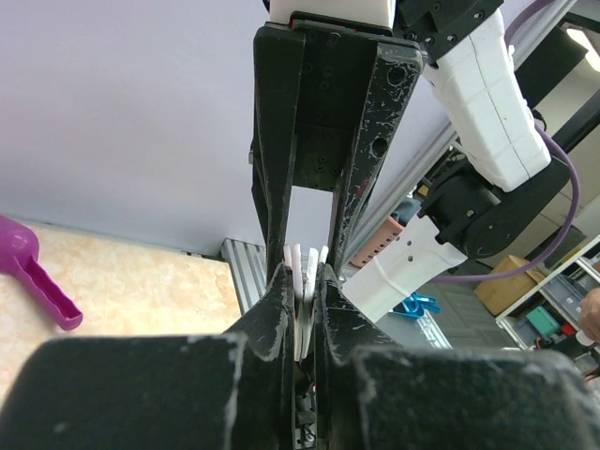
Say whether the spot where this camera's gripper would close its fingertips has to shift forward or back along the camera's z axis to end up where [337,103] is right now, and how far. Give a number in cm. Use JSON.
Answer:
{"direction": "forward", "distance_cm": 3.6}

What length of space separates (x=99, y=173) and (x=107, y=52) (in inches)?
7.39

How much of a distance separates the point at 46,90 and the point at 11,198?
18.2 centimetres

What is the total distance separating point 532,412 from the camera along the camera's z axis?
30 mm

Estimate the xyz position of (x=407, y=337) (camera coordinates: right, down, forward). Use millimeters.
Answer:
(241, 265, 860)

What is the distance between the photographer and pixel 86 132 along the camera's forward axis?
0.53m

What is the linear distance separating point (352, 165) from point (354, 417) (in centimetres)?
15.3

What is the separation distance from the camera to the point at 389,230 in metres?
0.89

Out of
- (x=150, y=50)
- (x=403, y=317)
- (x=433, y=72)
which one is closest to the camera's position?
(x=433, y=72)

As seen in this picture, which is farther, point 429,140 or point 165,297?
point 429,140

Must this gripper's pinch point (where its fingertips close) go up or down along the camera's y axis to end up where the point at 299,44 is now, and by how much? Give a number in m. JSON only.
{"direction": "up", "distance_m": 0.096}

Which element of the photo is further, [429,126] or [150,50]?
[429,126]

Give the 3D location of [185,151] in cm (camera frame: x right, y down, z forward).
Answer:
(-19.8, -12.3, 60.4)

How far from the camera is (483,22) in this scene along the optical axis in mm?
258

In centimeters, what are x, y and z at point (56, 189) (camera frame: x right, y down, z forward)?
(-38.6, -5.6, 56.4)

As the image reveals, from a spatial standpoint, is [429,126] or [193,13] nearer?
[193,13]

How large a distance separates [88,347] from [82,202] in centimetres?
65.7

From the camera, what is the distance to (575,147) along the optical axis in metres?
3.61

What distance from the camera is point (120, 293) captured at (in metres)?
0.53

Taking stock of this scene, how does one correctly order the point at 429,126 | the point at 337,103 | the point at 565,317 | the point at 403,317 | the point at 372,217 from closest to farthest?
the point at 337,103 < the point at 429,126 < the point at 372,217 < the point at 403,317 < the point at 565,317

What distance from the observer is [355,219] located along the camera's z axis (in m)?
0.18

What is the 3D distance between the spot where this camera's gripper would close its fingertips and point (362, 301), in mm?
335

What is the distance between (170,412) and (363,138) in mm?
159

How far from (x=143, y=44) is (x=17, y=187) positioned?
0.944 ft

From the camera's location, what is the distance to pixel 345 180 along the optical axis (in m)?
0.19

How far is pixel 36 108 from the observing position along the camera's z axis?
48.7 cm

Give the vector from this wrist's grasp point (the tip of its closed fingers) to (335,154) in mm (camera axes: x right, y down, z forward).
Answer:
(16, -60, 61)
